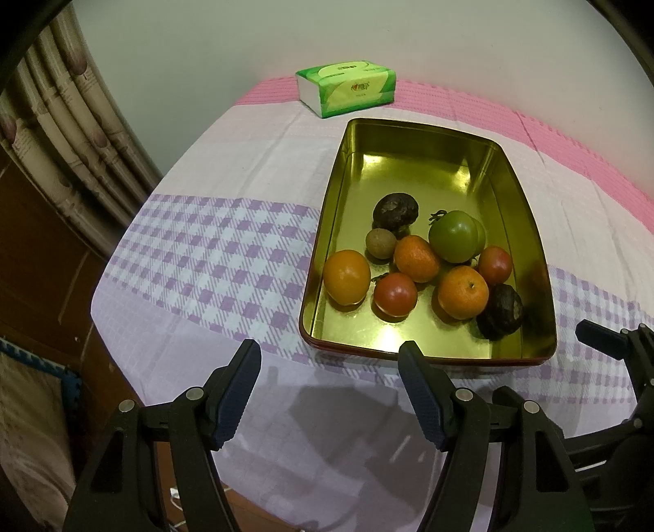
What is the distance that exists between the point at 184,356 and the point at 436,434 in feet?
0.641

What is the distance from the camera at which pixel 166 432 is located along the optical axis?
6.1cm

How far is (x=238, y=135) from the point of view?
324 mm

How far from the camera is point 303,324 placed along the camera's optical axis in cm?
14.0

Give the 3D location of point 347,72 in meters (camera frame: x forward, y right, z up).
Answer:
(0.277, 0.029, 0.297)

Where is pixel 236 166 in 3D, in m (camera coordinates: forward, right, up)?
(0.283, -0.116, 0.140)

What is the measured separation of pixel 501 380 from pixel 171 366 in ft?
0.885

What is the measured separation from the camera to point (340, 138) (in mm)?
289

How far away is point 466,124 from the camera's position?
11.79 inches

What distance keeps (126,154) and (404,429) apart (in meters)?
1.139

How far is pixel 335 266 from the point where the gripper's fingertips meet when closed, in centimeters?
5.9

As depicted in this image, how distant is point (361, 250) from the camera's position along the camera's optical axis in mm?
208

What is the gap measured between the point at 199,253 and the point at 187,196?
10.1cm

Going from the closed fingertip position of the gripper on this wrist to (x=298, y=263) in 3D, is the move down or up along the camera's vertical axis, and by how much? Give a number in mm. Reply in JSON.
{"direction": "up", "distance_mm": 46}

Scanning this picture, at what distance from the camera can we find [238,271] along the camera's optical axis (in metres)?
0.212

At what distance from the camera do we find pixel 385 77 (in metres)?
0.287

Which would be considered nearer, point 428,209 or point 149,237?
point 428,209

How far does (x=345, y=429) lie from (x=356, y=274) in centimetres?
10.8

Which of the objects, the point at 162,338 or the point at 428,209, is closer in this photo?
the point at 162,338

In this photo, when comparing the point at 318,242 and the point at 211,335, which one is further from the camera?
the point at 211,335

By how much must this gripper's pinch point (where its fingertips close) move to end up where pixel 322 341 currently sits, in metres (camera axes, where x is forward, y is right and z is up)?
(0.002, -0.003, 0.000)

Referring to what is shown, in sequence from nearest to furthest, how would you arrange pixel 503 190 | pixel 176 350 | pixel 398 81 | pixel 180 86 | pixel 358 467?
pixel 358 467
pixel 176 350
pixel 503 190
pixel 398 81
pixel 180 86

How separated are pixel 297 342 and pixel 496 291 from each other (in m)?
0.154

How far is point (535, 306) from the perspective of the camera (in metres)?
0.144

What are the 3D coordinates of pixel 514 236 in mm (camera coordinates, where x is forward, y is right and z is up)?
(188, 175, 38)

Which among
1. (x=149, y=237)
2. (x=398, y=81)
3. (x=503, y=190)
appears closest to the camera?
(x=503, y=190)

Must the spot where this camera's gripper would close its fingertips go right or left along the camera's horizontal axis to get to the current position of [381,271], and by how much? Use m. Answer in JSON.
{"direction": "right", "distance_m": 0.043}
